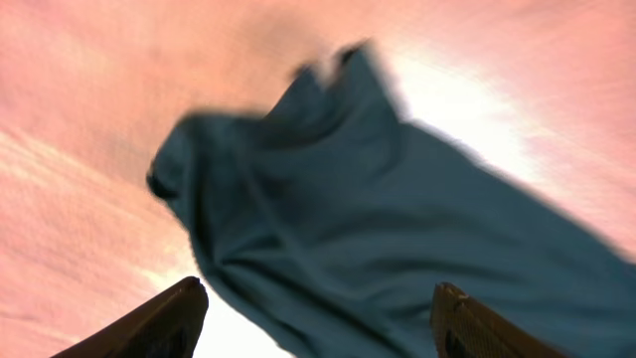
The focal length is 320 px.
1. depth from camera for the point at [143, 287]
approximately 31.1 centimeters
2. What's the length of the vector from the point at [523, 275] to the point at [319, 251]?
approximately 19.7 centimeters
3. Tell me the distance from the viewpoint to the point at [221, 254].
approximately 30.1 centimeters
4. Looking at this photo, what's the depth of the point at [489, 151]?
approximately 29.1 centimeters
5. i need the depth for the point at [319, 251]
approximately 30.3 centimeters
